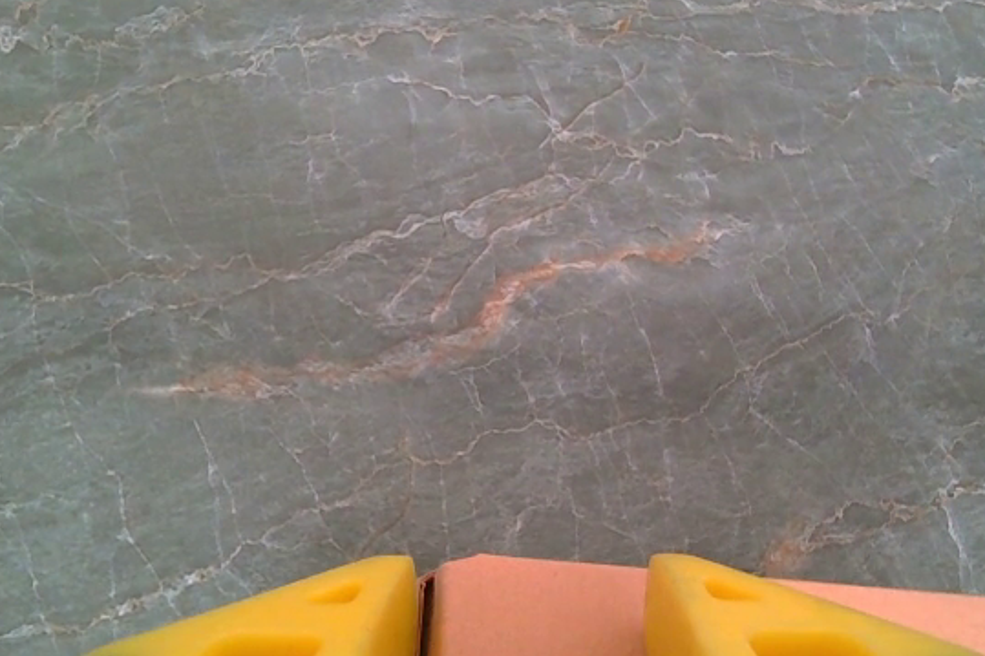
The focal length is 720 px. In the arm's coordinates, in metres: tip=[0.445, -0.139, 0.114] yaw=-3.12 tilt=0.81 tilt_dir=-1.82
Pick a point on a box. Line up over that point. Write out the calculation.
Box: pixel (540, 655)
Where the gripper would land: (525, 590)
Gap right in the image ≈ 0.001 m
Gap up in the image ≈ -0.008 m
Image right, in the arm's axes = (cos(yaw), sin(yaw)) = (cos(-3.12), sin(-3.12)) = (-1.000, -0.022)
Image up, in the arm's axes = (-sin(yaw), cos(yaw)) = (0.022, -1.000)
Move = gap right · image right + gap up · image up = 0.001 · (-1.000, -0.022) + (-0.008) · (0.022, -1.000) = (-0.001, 0.008) m
Goal = tip + move = (0.445, -0.139) + (-0.001, 0.008) = (0.444, -0.131) m
Distance to move = √((-0.001)² + 0.008²) = 0.008 m
Lined up to begin with (within 0.02 m)? 0.008 < 0.02, so yes
